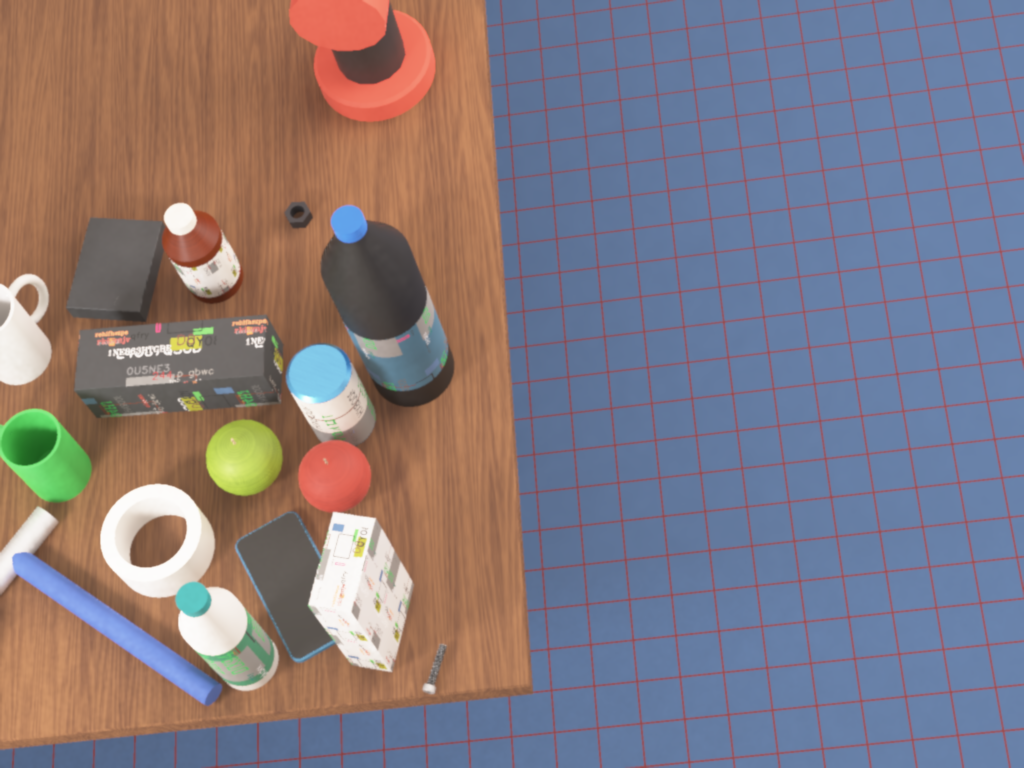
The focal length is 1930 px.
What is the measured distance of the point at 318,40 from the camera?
6.704ft

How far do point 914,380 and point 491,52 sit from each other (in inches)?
34.09

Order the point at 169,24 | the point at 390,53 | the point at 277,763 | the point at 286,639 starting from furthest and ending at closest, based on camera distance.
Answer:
the point at 277,763, the point at 169,24, the point at 390,53, the point at 286,639

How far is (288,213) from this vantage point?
2.110 m

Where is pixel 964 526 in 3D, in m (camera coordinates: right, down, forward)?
(0.612, 0.193, 2.604)

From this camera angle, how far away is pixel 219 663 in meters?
1.814

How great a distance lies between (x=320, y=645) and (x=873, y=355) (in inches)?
44.57

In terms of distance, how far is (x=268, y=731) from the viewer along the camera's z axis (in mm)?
2624

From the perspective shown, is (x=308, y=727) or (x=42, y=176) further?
(x=308, y=727)

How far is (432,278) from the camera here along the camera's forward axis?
2.064 m

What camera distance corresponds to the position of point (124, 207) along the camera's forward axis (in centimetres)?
216.2

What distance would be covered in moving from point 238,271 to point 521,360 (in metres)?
0.797

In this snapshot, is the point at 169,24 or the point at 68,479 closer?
the point at 68,479

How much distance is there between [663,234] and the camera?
2.866 metres

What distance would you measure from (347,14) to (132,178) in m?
0.349

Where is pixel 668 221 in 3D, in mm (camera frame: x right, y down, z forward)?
(234, -243, 2874)

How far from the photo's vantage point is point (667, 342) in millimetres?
2788
